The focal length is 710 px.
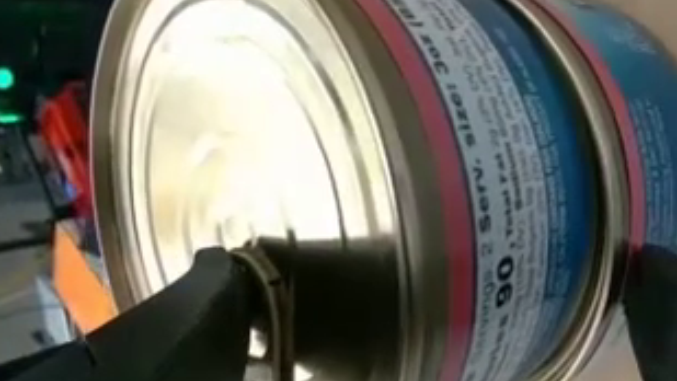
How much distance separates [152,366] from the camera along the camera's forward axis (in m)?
0.07

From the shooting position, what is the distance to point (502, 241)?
0.309 feet

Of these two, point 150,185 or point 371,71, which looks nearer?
point 371,71

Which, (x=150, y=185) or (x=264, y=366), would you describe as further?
(x=150, y=185)

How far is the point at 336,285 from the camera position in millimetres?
98

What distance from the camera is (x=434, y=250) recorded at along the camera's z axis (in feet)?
0.29

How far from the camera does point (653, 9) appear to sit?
143 mm

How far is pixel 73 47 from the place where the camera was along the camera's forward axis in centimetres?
257.6

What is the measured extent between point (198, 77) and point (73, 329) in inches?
126.67

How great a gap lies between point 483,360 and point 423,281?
20mm

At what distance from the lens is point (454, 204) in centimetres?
9.0

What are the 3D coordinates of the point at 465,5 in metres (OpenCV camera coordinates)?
(0.020, -0.029, 0.110)

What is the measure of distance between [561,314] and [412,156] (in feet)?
0.14

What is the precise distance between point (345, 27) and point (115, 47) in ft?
0.19

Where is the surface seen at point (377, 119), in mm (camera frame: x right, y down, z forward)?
(5, -9, 88)

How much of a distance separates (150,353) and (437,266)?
1.40 inches

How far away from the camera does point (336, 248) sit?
9.6cm

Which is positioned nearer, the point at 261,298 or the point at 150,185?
the point at 261,298

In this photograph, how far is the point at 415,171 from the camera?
87 millimetres

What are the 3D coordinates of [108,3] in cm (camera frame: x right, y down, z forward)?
(-83.0, -68.0, 258.4)

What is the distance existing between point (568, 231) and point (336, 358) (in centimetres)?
3.9
